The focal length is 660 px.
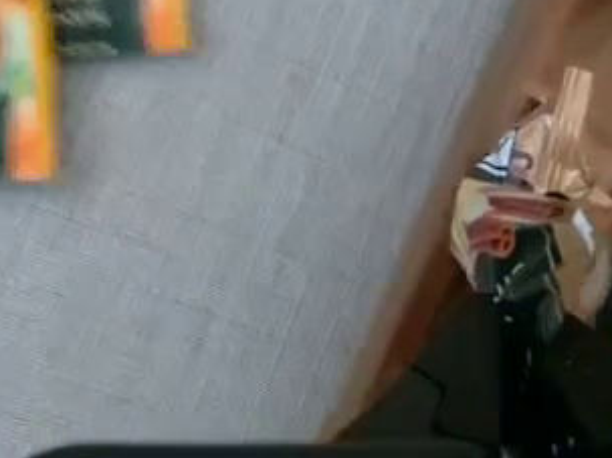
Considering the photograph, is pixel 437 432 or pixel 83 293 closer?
pixel 437 432

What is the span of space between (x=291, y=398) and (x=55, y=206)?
8.5 cm

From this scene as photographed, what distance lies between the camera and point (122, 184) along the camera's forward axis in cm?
19.9

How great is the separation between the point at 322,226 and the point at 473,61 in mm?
70

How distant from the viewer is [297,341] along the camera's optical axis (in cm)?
19.8

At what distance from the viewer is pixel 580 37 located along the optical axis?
195mm

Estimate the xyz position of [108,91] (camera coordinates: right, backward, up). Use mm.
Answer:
(-55, -199, 39)

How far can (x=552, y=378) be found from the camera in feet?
0.24

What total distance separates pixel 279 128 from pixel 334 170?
0.02m

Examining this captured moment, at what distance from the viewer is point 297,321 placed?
0.20 meters

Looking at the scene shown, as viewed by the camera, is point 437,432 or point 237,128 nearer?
point 437,432

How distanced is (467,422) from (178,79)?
15.9 cm

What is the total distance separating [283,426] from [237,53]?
0.11m

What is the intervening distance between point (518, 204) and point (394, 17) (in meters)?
0.11

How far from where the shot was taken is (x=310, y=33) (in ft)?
0.65

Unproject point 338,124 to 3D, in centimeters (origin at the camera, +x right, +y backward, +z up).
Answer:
(1.0, -19.8, 3.2)

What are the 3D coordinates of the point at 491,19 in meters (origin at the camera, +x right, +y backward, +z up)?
(0.058, -0.198, 0.067)

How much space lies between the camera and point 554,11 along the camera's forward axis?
0.15m

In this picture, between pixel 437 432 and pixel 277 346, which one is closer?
pixel 437 432

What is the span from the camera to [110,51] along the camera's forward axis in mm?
199

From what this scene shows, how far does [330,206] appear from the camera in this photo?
198 mm
